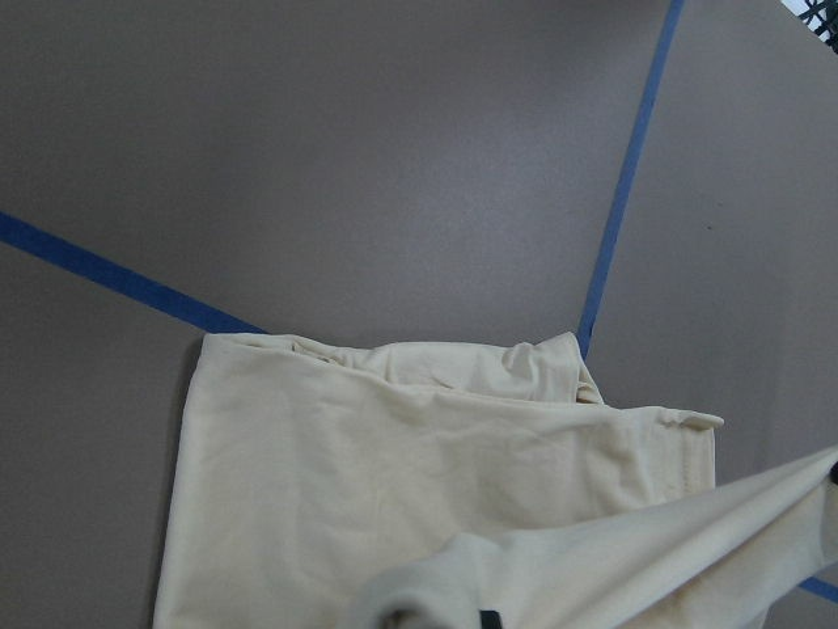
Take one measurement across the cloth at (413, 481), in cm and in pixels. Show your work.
True span ≈ 29.2 cm
Opposite edges: (176, 481), (825, 481)
Apparent span = 825 - 176 = 649 px
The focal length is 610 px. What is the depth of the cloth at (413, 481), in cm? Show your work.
Depth = focal length * true span / apparent span = 610 * 29.2 / 649 = 27.4 cm
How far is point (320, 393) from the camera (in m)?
0.256
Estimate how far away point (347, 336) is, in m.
0.280
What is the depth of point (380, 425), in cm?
26.7
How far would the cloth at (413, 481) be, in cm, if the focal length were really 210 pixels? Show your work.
Depth = focal length * true span / apparent span = 210 * 29.2 / 649 = 9.4 cm
